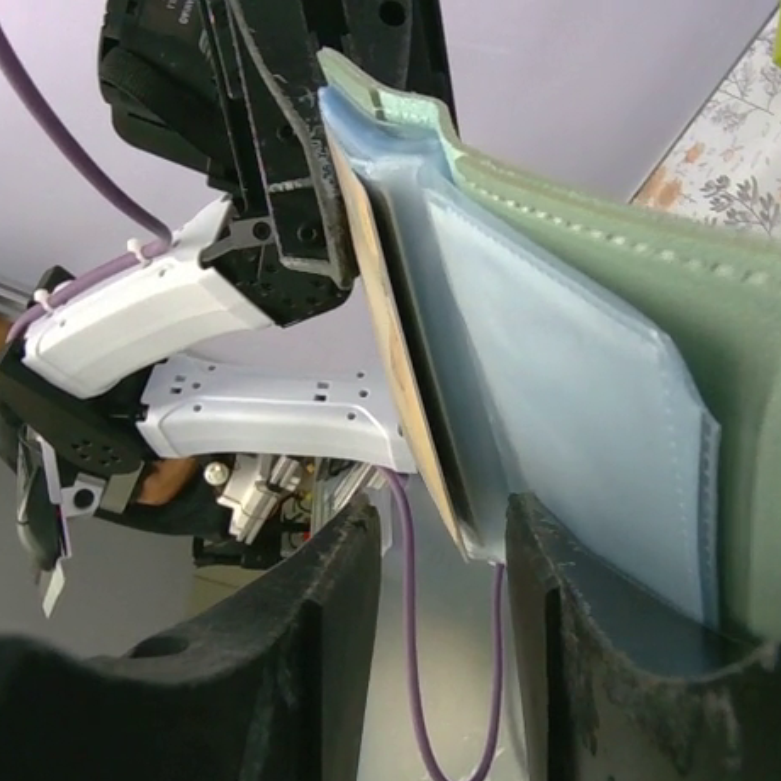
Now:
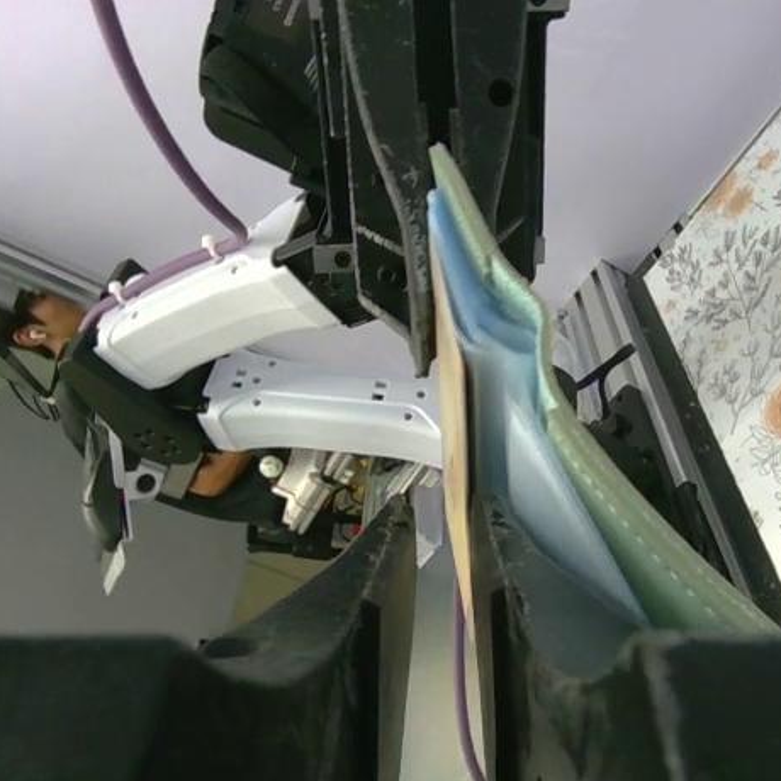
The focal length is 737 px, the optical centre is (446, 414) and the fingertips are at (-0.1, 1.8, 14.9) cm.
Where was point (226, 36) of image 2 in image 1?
[121, 38]
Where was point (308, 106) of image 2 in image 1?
[210, 98]
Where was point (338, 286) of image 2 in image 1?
[268, 284]
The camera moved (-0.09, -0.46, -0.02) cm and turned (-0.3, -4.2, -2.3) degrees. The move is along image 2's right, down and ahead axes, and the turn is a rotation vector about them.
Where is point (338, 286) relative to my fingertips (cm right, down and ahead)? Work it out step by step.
Same point in image 1: (268, 284)
Lens distortion: small, but the point shifts too little to triangulate reliably
Depth by eye ≈ 37.6 cm
Right of the camera = (x - centre x) · depth / focal length = (338 - 446) · 37.6 / 737 = -5.5 cm
Down from the camera = (y - centre y) · depth / focal length = (286 - 414) · 37.6 / 737 = -6.5 cm
Offset = (right, down, depth) - fingertips = (-5.5, -6.5, 37.6) - (-0.1, 1.8, 14.9) = (-5.4, -8.3, 22.7) cm
Would the fingertips close on that exact spot? no
